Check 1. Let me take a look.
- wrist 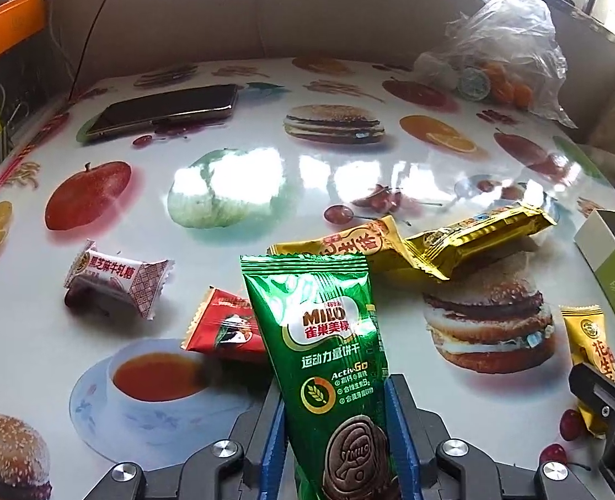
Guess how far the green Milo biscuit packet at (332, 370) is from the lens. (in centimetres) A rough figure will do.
11
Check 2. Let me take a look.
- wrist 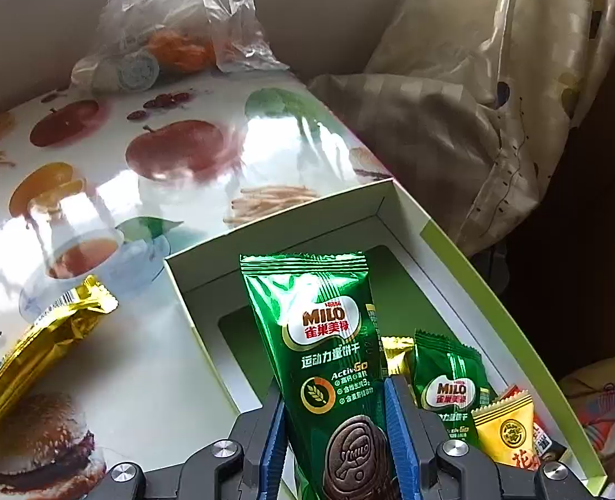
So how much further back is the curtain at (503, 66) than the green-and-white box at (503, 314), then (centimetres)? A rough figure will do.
20
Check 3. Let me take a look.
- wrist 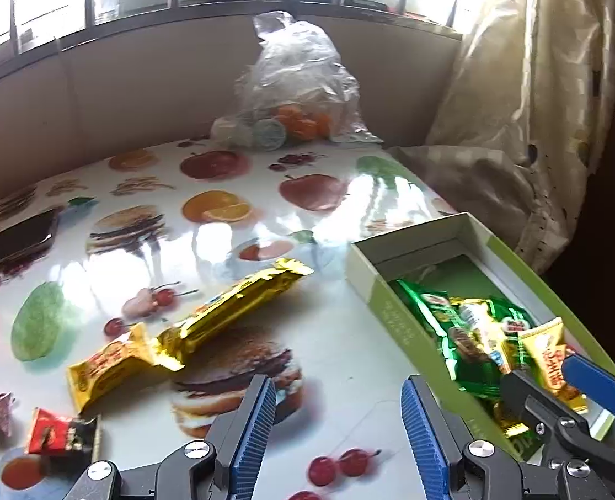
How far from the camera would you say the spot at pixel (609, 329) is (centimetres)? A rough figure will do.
60
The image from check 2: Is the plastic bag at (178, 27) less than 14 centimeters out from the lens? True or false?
False
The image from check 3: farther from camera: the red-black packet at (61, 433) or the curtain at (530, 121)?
curtain
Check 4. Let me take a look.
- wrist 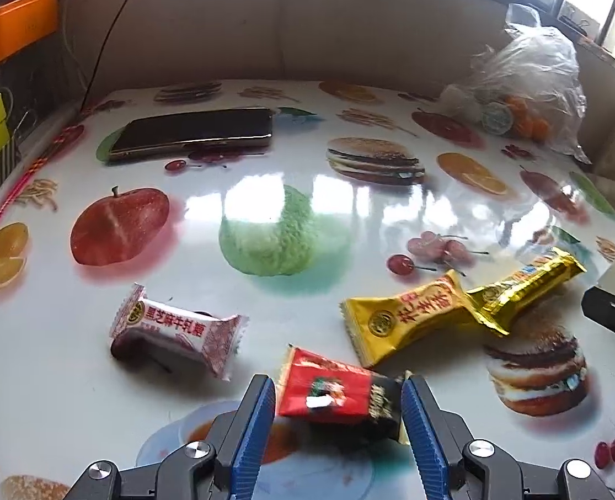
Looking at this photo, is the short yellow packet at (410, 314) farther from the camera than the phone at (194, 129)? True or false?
False
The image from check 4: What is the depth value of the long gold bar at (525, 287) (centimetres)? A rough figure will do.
18
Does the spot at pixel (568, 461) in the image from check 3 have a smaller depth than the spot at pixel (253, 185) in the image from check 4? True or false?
True
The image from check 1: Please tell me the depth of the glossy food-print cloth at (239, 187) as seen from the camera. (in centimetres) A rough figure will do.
23
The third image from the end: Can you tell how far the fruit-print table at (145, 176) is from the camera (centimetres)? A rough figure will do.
23
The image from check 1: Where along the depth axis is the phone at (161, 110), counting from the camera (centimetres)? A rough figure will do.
30
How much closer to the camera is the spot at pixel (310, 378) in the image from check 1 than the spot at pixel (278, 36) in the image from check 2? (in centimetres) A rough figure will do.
36
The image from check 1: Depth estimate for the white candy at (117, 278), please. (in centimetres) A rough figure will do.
16
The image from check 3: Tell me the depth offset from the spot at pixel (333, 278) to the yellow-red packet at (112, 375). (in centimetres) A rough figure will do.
-10
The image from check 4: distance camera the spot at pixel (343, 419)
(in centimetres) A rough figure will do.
13
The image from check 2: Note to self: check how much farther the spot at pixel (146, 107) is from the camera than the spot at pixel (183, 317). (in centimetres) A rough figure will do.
12
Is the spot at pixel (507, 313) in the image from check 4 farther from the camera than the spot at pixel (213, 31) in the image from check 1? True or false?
False
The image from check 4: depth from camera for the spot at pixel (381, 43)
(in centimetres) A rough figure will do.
44
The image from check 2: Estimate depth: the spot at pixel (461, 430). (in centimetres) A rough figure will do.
13
